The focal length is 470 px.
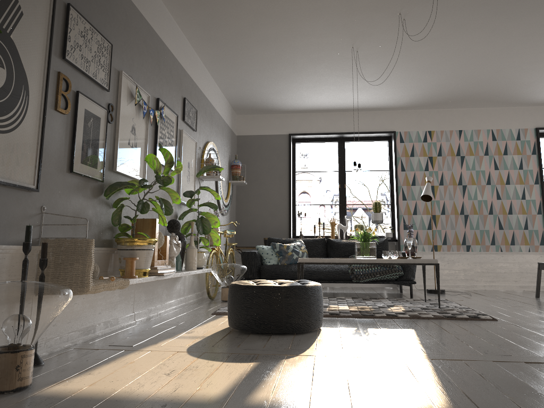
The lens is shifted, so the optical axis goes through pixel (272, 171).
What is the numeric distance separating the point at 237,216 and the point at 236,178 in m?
0.79

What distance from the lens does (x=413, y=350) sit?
277 cm

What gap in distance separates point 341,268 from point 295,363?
3856 mm

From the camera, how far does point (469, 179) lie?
7786 millimetres

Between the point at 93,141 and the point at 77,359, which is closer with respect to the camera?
the point at 77,359

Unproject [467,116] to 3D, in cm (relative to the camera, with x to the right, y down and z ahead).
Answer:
(331, -94, 796)

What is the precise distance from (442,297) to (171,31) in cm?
470

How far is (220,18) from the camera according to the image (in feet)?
16.2

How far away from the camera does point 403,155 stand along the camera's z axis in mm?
7978

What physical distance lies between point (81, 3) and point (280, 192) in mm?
5410

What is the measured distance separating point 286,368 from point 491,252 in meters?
6.23

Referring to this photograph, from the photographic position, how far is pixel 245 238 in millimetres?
8047

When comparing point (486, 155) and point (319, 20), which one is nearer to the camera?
point (319, 20)

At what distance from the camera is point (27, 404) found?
1762 mm

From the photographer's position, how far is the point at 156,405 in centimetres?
176

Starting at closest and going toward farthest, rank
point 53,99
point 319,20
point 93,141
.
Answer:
1. point 53,99
2. point 93,141
3. point 319,20

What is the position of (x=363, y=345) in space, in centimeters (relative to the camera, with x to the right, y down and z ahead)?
(57, 108, 292)

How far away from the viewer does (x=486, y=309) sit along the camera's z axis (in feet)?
15.7

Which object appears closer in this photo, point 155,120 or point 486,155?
point 155,120

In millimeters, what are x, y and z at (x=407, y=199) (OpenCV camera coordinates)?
(2266, 461, 7846)

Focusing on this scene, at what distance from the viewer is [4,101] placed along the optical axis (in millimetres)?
2301

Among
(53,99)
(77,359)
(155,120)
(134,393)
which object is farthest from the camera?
(155,120)

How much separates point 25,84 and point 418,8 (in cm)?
378
